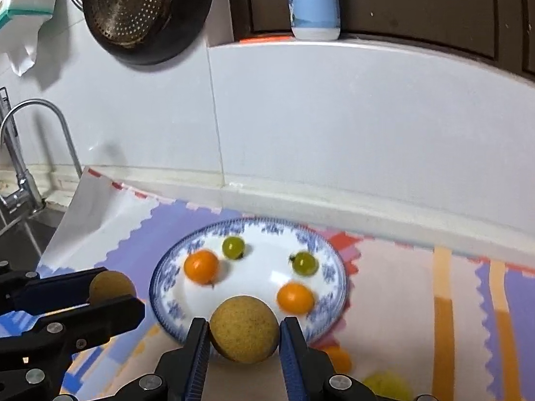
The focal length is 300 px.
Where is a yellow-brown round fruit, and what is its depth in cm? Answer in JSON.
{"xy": [245, 329], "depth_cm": 10.2}
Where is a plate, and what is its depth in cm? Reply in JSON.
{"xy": [330, 300], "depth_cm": 28.9}
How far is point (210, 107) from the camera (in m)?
0.370
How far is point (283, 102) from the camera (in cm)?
32.7
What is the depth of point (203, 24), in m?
0.291
